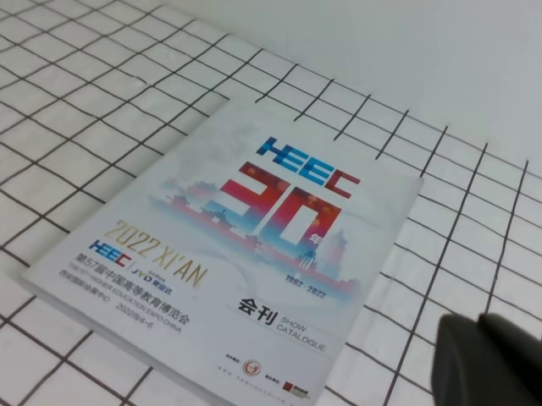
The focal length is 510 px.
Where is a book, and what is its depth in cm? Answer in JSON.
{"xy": [229, 245], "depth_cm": 39.9}
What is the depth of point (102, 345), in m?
0.34
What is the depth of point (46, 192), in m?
0.41
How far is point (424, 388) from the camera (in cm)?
36.3
